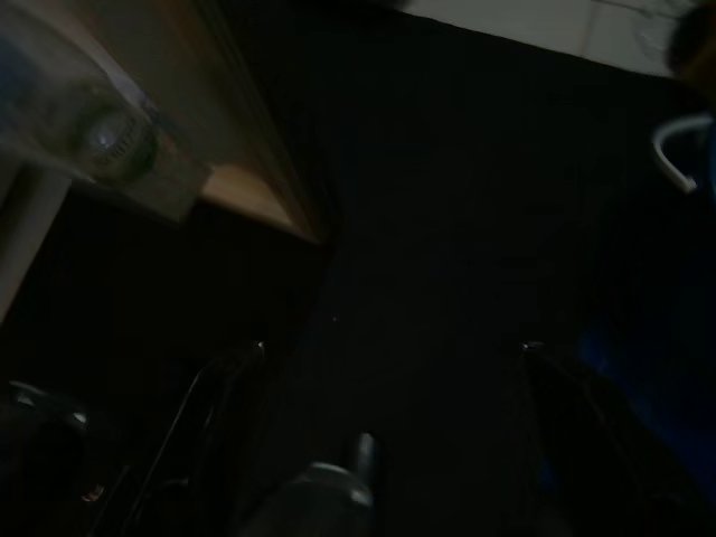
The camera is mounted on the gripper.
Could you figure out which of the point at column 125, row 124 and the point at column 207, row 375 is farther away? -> The point at column 125, row 124, it's more distant.
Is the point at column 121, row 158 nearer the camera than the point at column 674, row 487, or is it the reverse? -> The closer one is the point at column 674, row 487.
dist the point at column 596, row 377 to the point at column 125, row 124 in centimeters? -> Straight line: 22 centimeters.
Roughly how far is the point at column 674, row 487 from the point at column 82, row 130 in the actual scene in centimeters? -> Estimated: 24 centimeters.
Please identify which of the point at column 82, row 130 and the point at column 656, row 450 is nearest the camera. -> It's the point at column 656, row 450.
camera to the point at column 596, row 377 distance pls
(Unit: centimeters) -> 9 centimeters from the camera.
